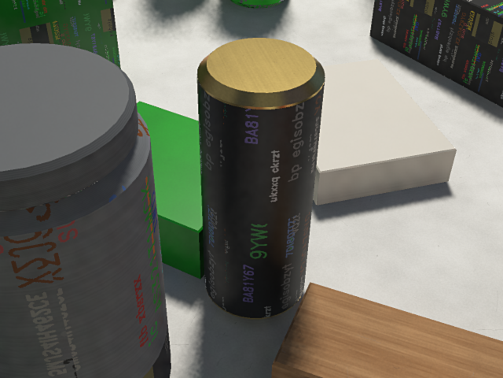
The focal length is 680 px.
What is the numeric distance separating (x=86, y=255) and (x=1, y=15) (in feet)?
0.937

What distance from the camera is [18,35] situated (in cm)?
45.8

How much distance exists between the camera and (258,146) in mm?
273

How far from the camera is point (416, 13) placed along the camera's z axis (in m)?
0.534

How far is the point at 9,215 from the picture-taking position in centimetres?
20.1

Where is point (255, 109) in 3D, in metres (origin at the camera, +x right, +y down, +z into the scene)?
(0.001, -0.030, 0.262)

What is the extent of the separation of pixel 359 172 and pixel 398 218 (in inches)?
1.44

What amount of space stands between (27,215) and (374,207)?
0.256 meters

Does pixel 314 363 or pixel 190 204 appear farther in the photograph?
pixel 190 204

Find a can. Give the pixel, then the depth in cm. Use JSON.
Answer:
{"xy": [258, 172], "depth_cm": 28.1}

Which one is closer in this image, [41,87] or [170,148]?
[41,87]

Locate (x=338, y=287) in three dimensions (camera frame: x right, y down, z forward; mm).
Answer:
(47, 53, 365)

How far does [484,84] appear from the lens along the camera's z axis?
0.508 meters

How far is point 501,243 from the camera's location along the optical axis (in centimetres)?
39.3

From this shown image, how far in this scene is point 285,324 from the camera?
34.5cm

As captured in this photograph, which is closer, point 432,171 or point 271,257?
point 271,257

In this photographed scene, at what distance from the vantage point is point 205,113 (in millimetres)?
278

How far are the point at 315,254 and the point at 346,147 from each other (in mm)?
74
